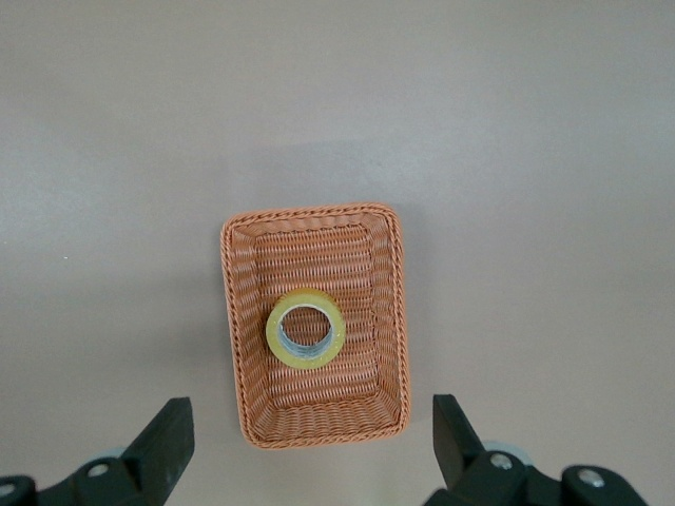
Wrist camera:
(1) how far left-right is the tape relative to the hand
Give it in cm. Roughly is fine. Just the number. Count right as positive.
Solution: -5
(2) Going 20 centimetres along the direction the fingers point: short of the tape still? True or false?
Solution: true
